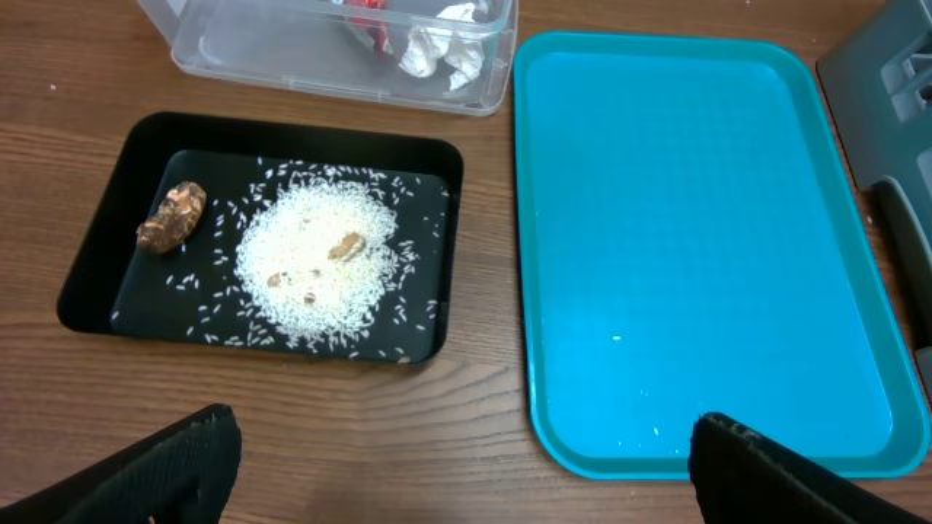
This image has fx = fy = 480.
Give an estimate of the overall length of the small brown scrap near (163, 232). Give it in m. Reply in plain English.
=> around 0.061 meters
